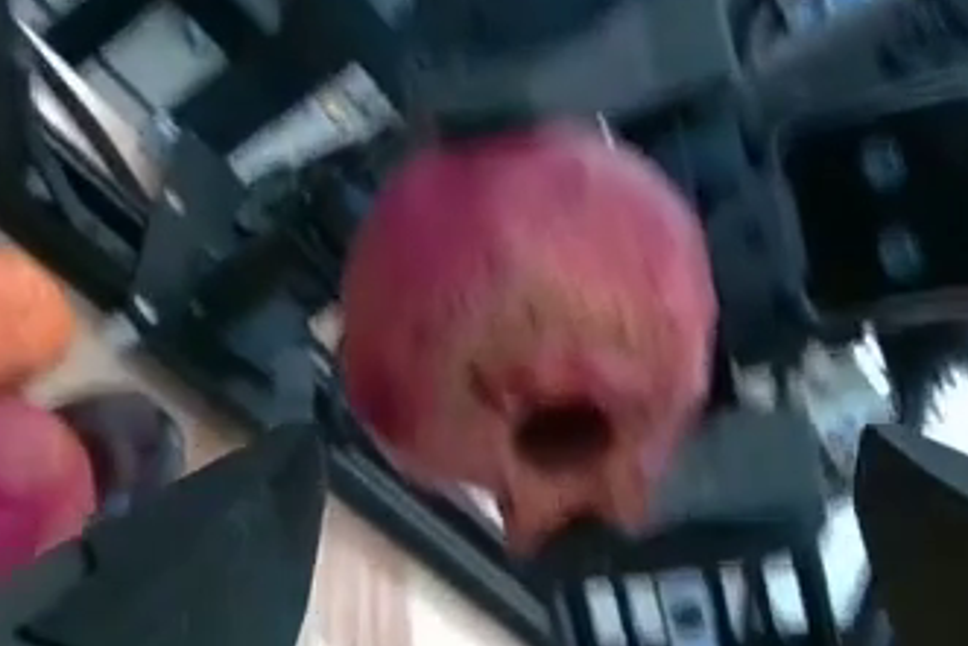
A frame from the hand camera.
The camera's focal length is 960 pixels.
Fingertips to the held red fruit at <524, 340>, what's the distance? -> around 22 millimetres
